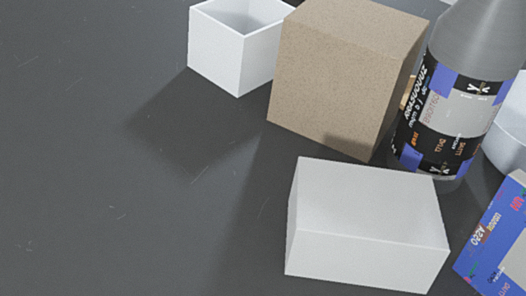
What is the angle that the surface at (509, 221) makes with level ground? approx. 90°
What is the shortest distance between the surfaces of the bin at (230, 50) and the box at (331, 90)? approx. 2.1 centimetres
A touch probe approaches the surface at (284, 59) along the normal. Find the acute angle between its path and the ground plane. approx. 0°
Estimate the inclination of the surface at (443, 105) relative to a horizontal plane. approx. 90°
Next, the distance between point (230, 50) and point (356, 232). approx. 20.6 centimetres
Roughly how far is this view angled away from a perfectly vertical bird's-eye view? approx. 50°
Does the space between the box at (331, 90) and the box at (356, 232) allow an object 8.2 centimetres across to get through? no
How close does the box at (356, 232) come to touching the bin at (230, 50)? approx. 12.6 centimetres
